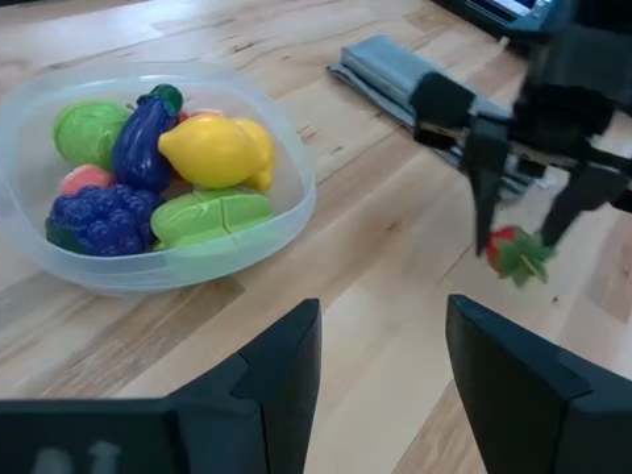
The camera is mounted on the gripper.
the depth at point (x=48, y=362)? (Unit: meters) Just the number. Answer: 0.221
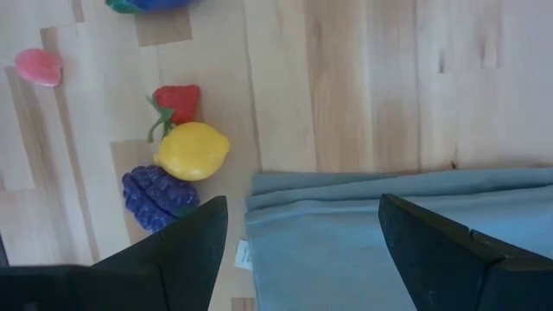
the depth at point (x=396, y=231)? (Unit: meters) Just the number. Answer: 0.093
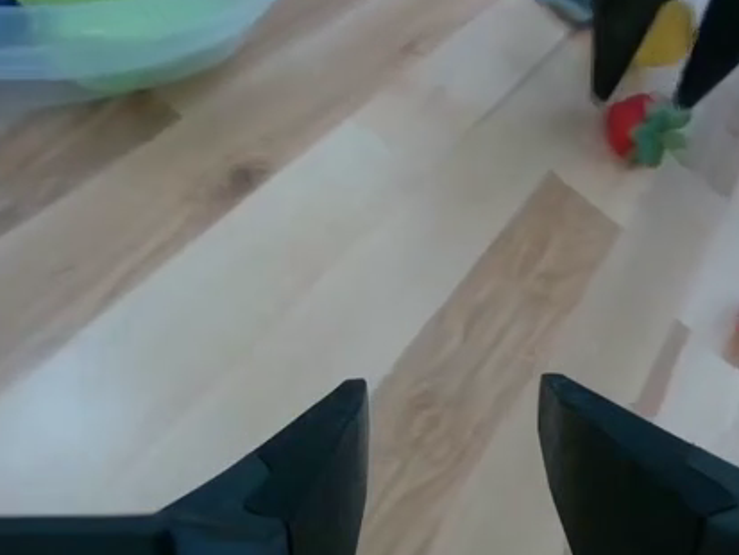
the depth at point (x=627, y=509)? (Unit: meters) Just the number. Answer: 0.069
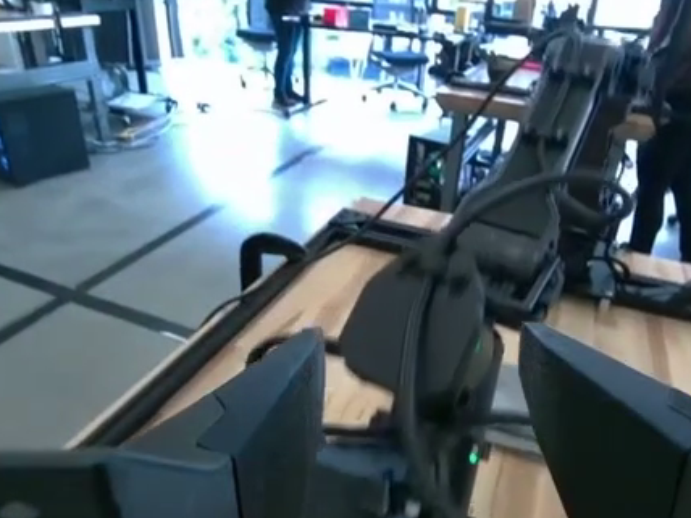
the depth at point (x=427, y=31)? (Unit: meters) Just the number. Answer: 4.389
